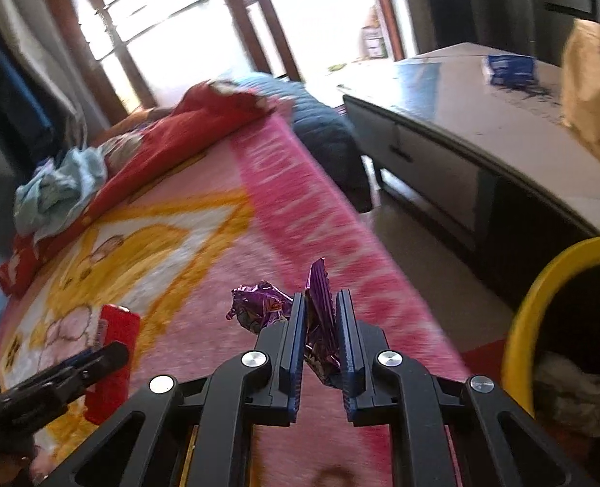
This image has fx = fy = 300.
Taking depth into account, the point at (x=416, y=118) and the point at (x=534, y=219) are 13.8 in apart.
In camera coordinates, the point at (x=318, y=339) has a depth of 4.7 in.
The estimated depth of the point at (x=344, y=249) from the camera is 9.2 in.
